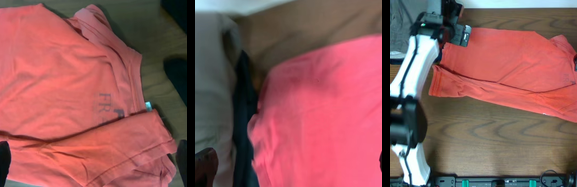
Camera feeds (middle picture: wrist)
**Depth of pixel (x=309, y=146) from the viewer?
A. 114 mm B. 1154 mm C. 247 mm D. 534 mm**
C

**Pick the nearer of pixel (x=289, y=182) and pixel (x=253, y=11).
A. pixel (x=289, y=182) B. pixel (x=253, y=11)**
A

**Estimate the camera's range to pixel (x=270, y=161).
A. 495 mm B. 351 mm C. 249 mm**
C

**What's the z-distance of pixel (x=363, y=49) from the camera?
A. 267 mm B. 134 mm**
A

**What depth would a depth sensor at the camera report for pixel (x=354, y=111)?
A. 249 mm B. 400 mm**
A

